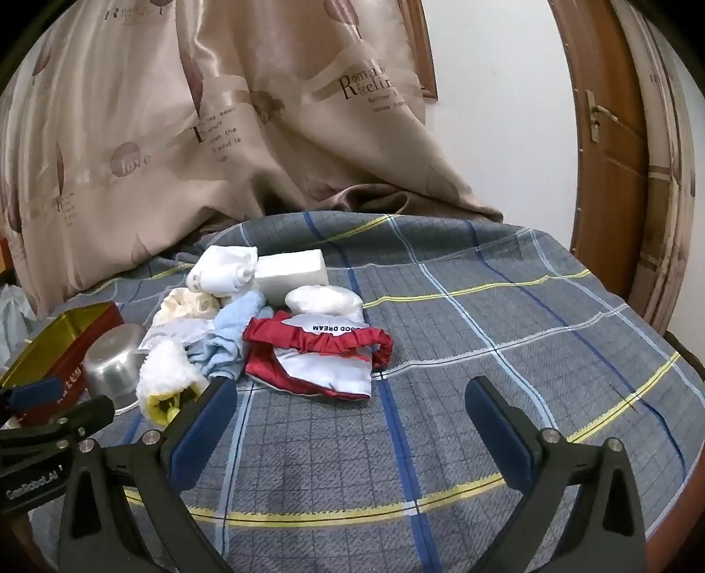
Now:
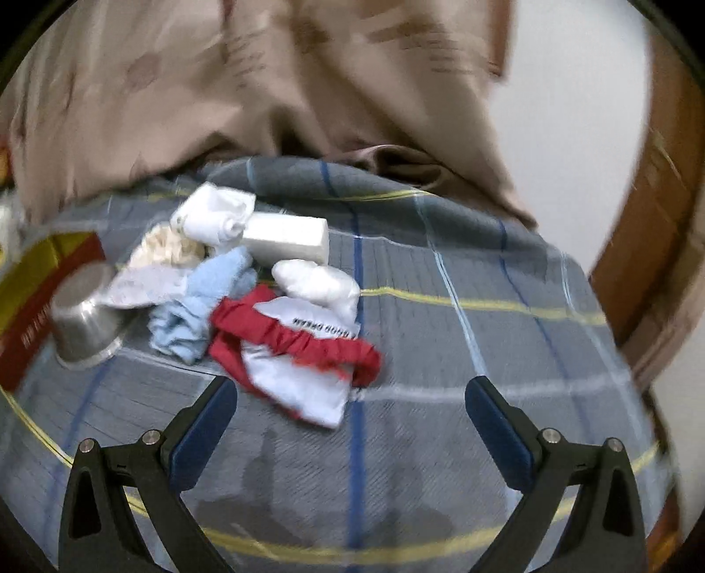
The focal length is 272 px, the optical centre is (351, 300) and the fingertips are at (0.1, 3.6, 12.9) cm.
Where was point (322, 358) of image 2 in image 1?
[343, 347]
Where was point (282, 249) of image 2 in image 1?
[289, 281]
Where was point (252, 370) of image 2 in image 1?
[285, 368]
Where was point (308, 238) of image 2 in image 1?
[310, 267]
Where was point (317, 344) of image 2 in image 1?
[336, 339]
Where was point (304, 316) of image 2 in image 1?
[321, 323]
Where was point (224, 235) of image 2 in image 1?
[237, 282]
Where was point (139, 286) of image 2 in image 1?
[171, 333]
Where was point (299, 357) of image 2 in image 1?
[324, 351]
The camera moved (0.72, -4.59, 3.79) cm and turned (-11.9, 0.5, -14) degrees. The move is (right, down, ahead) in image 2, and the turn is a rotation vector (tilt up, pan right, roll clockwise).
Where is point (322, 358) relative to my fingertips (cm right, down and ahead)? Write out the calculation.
In image 1: (343, 347)
Lens distortion: small
With the camera's turn undone = (343, 347) rotated by (11.9, -0.5, 14) degrees = (337, 287)
Shift in y = 287 - 358 = -71 px
Pixels from centre = 287 - 300 = -13 px
Depth = (focal length * move down - pixels from centre * move ahead) / shift = (272 * (-4.59) - (-13) * 3.79) / (-71) = (-1248.48 - (-49.27)) / (-71) = -1199.21 / (-71) = 16.9 cm
Right of the camera = (x - centre x) * depth / focal length = (322 - 351) * 16.9 / 272 = -1.8 cm
Down from the camera = (y - centre y) * depth / focal length = (358 - 300) * 16.9 / 272 = 3.6 cm
From the fingertips = (right, down, depth) - fingertips = (-1.8, 3.6, 16.9) - (0.1, 3.6, 12.9) = (-1.9, 0.0, 4.0) cm
Between the fingers? no
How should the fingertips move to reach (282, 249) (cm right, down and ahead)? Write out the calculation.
In image 1: (289, 281)
Lens distortion: small
With the camera's turn undone = (289, 281) rotated by (11.9, -0.5, 14) degrees = (298, 207)
Shift in y = 207 - 249 = -42 px
Pixels from centre = 207 - 300 = -93 px
Depth = (focal length * move down - pixels from centre * move ahead) / shift = (272 * (-4.59) - (-93) * 3.79) / (-42) = (-1248.48 - (-352.47)) / (-42) = -896.01 / (-42) = 21.3 cm
Right of the camera ~ -5.6 cm
Down from the camera ~ -4.1 cm
From the fingertips = (right, down, depth) - fingertips = (-5.6, -4.1, 21.3) - (0.1, 3.6, 12.9) = (-5.7, -7.7, 8.4) cm
Between the fingers? no
